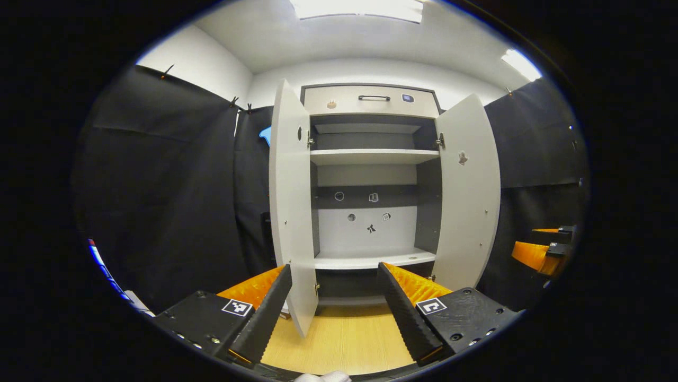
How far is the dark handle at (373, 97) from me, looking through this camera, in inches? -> 19.8 in or so.
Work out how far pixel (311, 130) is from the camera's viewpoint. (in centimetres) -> Maybe 59.2 cm.
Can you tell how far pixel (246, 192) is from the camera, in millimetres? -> About 943 mm from the camera.
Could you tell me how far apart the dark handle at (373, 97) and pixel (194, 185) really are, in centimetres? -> Looks like 92.6 cm.
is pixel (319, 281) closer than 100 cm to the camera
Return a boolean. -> True
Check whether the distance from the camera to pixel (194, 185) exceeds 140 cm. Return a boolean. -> False
